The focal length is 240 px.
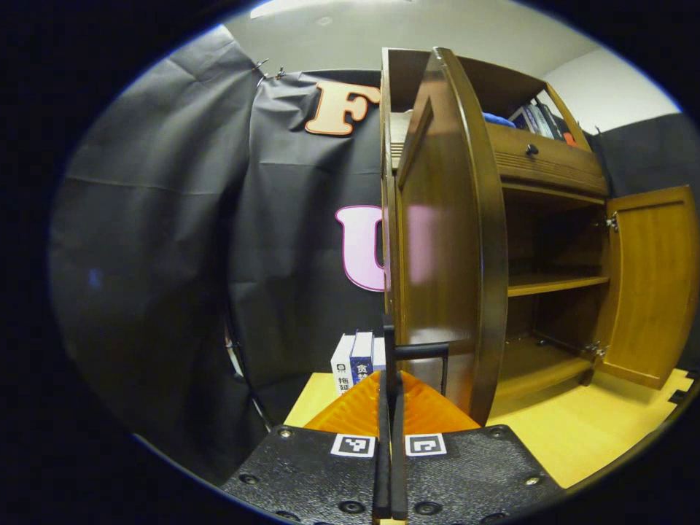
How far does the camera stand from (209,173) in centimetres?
40.7

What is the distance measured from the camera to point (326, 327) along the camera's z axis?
689 millimetres

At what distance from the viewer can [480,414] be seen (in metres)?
0.089

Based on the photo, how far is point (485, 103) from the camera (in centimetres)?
53.8

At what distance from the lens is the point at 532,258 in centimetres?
61.2

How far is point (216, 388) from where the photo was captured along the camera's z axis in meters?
0.440

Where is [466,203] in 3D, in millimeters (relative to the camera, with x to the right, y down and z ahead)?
(58, -35, 105)

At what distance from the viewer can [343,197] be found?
2.234ft

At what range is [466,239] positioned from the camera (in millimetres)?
108

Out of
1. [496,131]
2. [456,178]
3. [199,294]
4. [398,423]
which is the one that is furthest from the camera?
[199,294]

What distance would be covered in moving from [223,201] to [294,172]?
0.245m

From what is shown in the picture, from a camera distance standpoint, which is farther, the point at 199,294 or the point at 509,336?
the point at 509,336

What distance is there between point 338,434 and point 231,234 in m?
0.554

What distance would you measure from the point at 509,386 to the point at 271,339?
2.056ft

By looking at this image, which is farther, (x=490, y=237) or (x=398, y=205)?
(x=398, y=205)

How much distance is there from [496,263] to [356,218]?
61.1cm

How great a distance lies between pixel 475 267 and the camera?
0.320 feet

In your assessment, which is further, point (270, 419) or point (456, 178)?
point (270, 419)

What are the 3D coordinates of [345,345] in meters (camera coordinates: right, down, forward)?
(-0.012, 0.180, 0.420)

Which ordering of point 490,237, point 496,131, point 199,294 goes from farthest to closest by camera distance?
point 199,294 > point 496,131 > point 490,237

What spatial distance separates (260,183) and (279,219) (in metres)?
0.124

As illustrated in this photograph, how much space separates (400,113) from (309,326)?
65.4 centimetres

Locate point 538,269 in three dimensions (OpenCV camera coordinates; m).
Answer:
(0.630, 0.024, 0.598)
